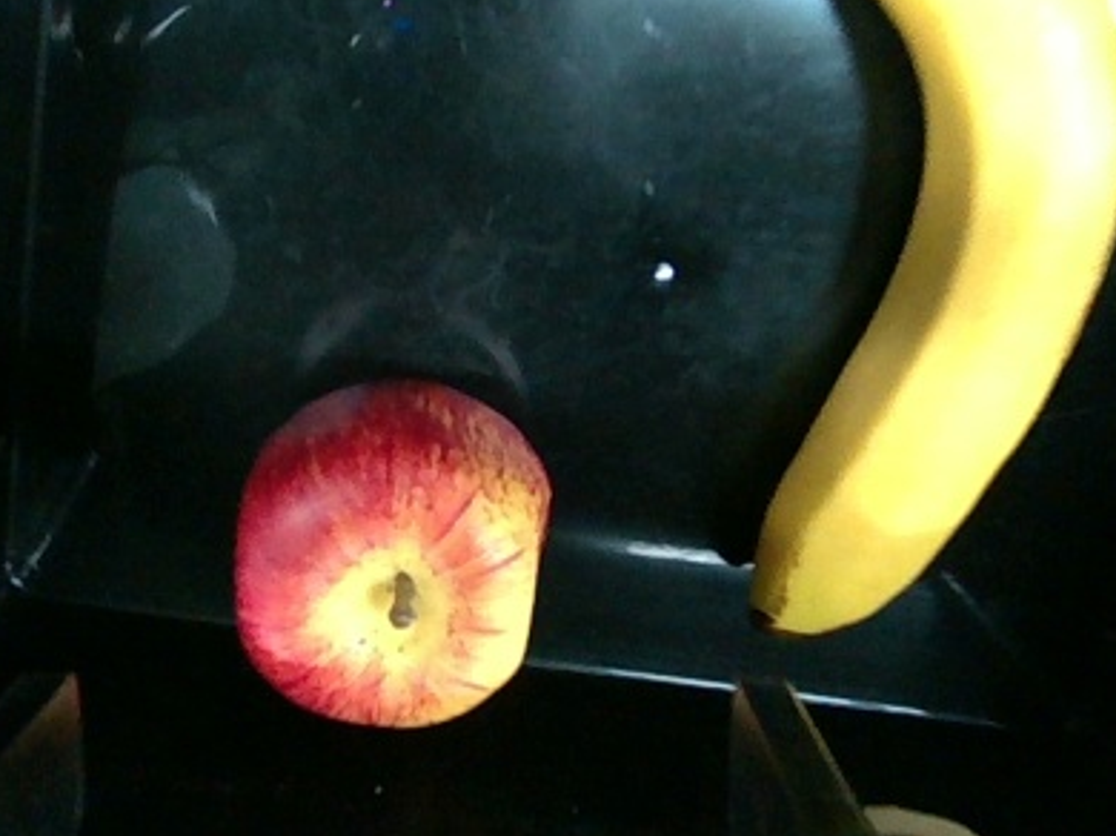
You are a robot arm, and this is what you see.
In a top-to-bottom list of what's in the photo, would the apple @ (x=393, y=551) be placed ahead of the banana @ (x=968, y=193)? Answer: No.
If a scanner swept across the photo starting from its right edge, which would it reach first, the banana @ (x=968, y=193) or the apple @ (x=393, y=551)? Answer: The banana.
Someone behind the camera has a finger on the banana @ (x=968, y=193). Should I tell them to slide it left or right to reach the apple @ (x=393, y=551)? Answer: Left.
